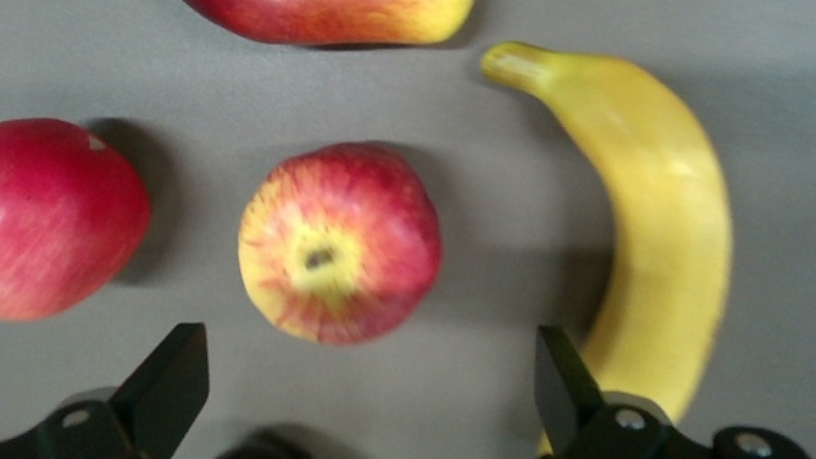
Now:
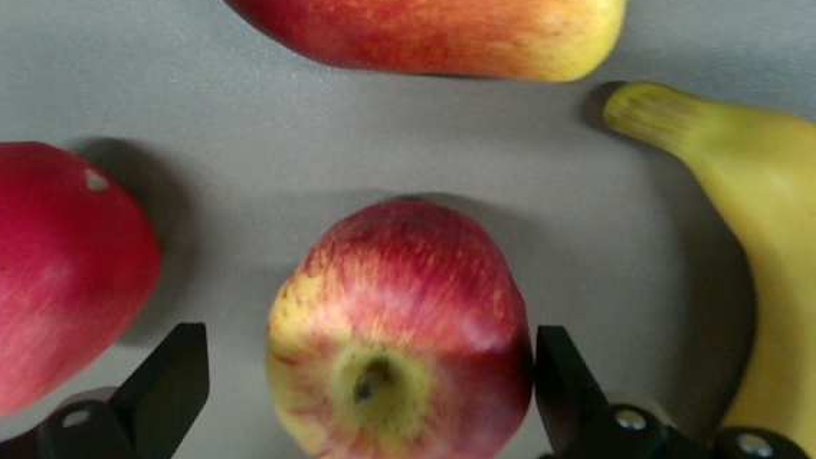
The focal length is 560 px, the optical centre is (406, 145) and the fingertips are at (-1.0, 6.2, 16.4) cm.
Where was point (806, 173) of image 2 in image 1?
[623, 97]
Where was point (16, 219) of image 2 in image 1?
[37, 165]
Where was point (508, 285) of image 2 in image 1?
[419, 188]
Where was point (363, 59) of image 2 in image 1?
[281, 34]
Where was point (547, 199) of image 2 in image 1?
[449, 138]
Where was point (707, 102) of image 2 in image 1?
[550, 52]
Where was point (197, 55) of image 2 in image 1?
[172, 47]
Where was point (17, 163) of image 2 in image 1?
[37, 129]
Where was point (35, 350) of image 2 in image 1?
[54, 261]
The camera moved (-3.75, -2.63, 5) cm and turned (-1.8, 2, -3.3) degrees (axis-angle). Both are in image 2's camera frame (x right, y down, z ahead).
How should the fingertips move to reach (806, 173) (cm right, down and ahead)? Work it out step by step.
In image 1: (623, 97)
Lens distortion: small
With the camera's turn undone = (623, 97) rotated by (1.8, -2, 3.3) degrees = (604, 92)
Shift in x = 604 − 806 = -202 px
Pixels from centre = 604 − 406 = 198 px
Depth = (focal length × move right − pixels from centre × move ahead) / shift = (560 × (-3.75) − 198 × 5) / (-202) = (-2100 − 990) / (-202) = -3090 / (-202) = 15.3 cm
Right of the camera ≈ 11.1 cm
Down from the camera ≈ 0.8 cm
Offset = (right, down, depth) − fingertips = (11.1, 0.8, 15.3) − (-1.0, 6.2, 16.4) = (12.1, -5.4, -1.1) cm
Would the fingertips close on that exact spot? no
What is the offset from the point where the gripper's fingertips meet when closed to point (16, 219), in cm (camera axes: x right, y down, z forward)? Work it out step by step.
In image 1: (37, 165)
Lens distortion: small
With the camera's turn undone = (37, 165) rotated by (1.8, -2, 3.3) degrees = (8, 125)
Shift in y = 125 − 219 = -94 px
Pixels from centre = 125 − 145 = -20 px
Depth = (focal length × move down − pixels from centre × move ahead) / shift = (560 × (-2.63) − (-20) × 5) / (-94) = (-1472.8 − (-100)) / (-94) = -1372.8 / (-94) = 14.6 cm
Right of the camera = (x − centre x) × depth / focal length = (16 − 406) × 14.6 / 560 = -10.2 cm
Down from the camera = (y − centre y) × depth / focal length = (219 − 145) × 14.6 / 560 = 1.9 cm
Offset = (right, down, depth) − fingertips = (-10.2, 1.9, 14.6) − (-1.0, 6.2, 16.4) = (-9.2, -4.3, -1.8) cm
Would the fingertips close on that exact spot? no
